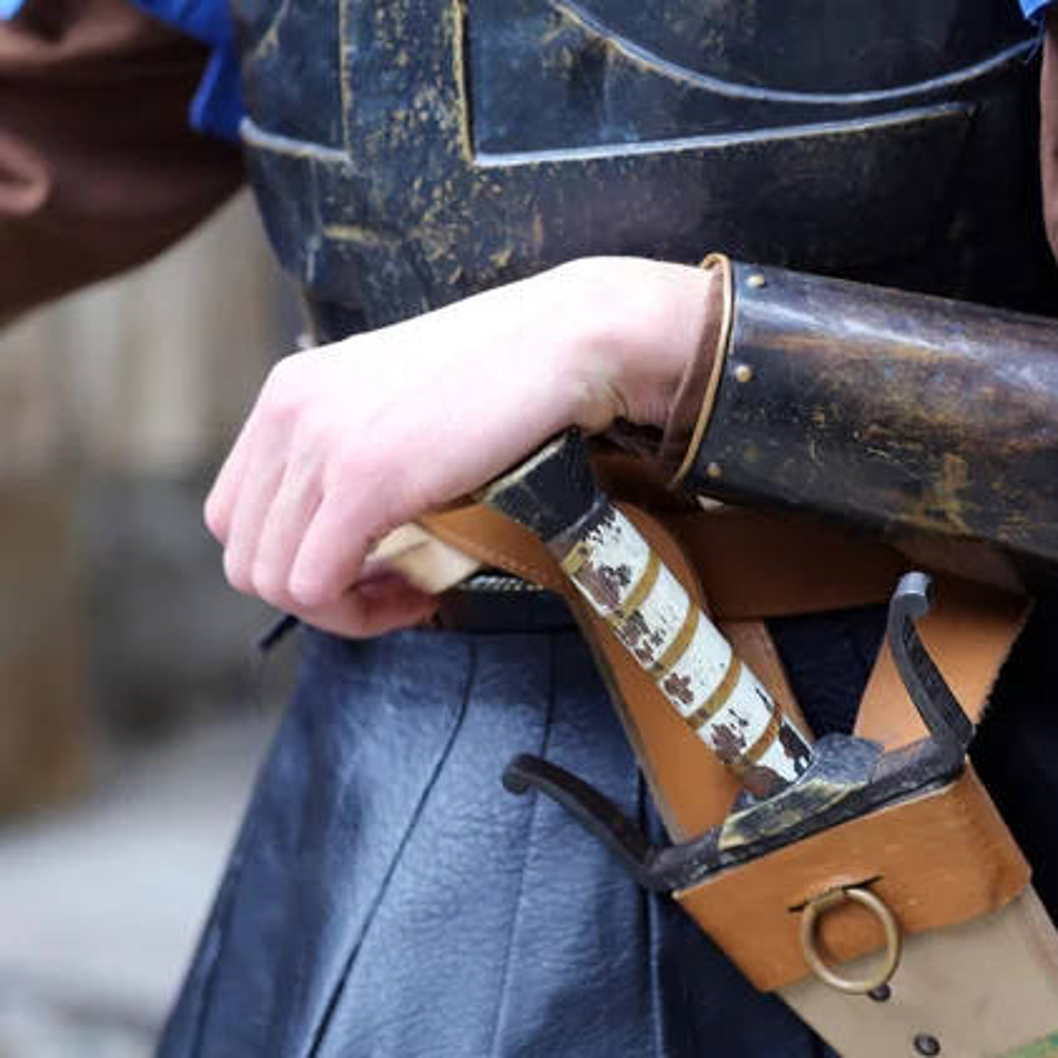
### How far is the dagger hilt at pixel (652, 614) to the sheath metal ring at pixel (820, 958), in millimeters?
102 millimeters

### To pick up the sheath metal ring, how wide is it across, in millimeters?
29 millimeters

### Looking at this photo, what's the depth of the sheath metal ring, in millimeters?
729 millimeters

